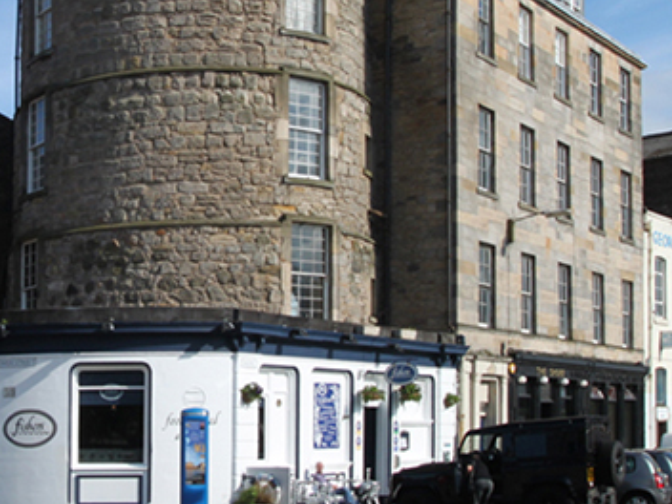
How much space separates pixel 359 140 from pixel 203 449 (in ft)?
41.8

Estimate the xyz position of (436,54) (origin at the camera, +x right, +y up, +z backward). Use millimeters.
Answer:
(2434, 4825, -33329)

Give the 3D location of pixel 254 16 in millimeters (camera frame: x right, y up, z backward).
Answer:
(-1707, 5002, -28579)

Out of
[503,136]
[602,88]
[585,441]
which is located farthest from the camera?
[602,88]

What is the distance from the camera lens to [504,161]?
35.8m

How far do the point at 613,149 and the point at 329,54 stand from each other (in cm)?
1581

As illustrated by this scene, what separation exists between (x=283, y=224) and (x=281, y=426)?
4.58 metres

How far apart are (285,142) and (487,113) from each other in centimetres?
827

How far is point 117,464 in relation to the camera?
23.6 m

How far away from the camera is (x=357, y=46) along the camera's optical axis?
31187 mm

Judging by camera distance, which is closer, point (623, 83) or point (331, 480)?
point (331, 480)

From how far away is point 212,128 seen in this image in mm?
28083

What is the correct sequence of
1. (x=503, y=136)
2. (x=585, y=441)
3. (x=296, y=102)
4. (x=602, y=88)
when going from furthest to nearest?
1. (x=602, y=88)
2. (x=503, y=136)
3. (x=296, y=102)
4. (x=585, y=441)

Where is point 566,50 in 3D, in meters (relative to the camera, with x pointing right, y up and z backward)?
(6.65, 5.87, -40.12)

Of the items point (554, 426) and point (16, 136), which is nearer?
point (554, 426)

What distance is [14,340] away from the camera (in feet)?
77.0

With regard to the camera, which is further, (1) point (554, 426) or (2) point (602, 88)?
(2) point (602, 88)

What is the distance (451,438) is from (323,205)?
21.2 ft

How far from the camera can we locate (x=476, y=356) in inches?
1315

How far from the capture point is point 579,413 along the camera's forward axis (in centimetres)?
3922

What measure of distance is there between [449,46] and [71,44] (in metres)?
9.46

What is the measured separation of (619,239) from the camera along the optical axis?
42.7 metres

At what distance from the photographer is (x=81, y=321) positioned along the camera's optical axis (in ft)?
76.6
